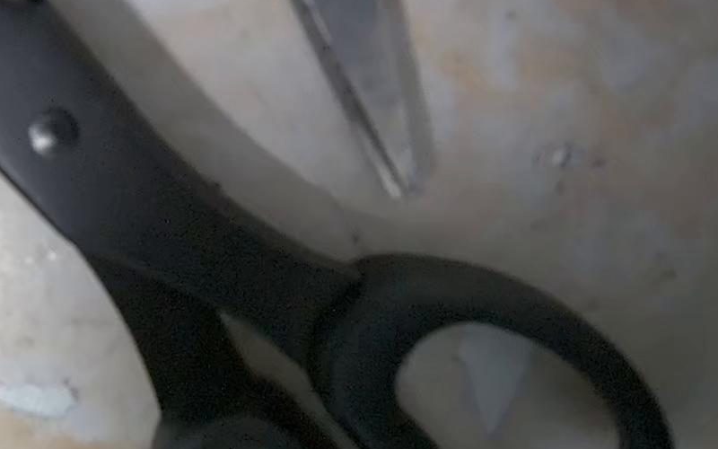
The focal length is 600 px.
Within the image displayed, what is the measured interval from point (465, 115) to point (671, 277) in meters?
0.039

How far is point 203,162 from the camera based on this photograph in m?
0.069

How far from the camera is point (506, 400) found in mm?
95

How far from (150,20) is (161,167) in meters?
0.015

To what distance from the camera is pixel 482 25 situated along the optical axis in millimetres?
74

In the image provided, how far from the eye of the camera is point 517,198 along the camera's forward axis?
0.083m

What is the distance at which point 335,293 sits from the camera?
0.075 meters

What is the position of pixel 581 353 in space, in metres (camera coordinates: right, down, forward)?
(0.028, 0.016, 0.090)

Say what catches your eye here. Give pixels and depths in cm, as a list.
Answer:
- all-black scissors (72, 132): 5.9 cm

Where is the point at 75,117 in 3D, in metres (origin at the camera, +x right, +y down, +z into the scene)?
(-0.029, -0.011, 0.058)

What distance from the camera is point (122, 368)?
0.074 meters

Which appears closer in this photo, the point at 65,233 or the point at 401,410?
the point at 65,233

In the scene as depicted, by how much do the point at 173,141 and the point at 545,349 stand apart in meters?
0.059

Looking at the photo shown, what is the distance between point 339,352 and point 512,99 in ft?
0.112

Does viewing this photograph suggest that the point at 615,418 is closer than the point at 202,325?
No

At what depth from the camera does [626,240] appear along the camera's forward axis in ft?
0.297

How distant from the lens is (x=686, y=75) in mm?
84
